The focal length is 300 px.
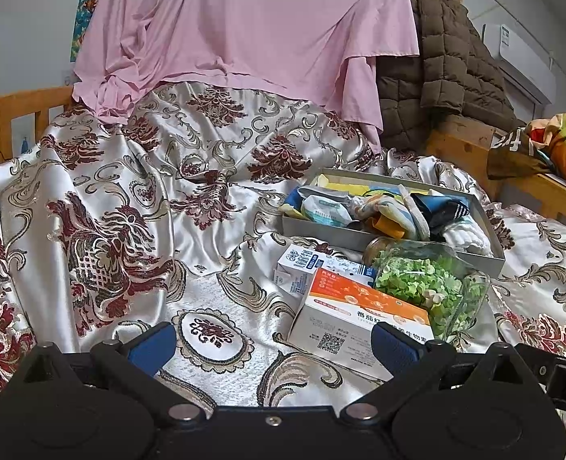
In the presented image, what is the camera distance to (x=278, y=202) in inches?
20.83

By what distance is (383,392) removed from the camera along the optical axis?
0.07m

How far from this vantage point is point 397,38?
79.1 centimetres

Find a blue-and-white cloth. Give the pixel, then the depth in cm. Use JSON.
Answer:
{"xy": [400, 212], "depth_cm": 37.2}

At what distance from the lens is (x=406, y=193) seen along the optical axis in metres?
0.42

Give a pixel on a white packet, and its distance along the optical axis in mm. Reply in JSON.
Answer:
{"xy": [325, 212], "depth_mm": 438}

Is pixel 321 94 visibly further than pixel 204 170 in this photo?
Yes

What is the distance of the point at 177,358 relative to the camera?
0.19 metres

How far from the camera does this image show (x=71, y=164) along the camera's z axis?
39.6 cm

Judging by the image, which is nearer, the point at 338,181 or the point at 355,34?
the point at 338,181

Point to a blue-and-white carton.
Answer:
(303, 270)

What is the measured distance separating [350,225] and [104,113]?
649 millimetres

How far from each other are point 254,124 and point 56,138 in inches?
18.62

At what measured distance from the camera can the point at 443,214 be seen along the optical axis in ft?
1.25

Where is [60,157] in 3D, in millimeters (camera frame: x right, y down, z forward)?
(-370, -130, 398)

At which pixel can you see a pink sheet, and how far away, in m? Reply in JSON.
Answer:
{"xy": [246, 42], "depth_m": 0.951}

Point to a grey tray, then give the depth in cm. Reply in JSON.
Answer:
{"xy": [355, 238], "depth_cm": 41.5}

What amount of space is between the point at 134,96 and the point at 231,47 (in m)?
0.38

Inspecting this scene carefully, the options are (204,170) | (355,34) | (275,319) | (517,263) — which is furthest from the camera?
(355,34)

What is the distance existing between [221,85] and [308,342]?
0.78m

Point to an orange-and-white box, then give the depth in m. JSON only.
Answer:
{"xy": [355, 317], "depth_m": 0.227}

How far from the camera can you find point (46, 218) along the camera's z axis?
0.20 metres

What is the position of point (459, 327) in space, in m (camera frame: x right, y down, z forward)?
(0.202, 0.106, 0.289)
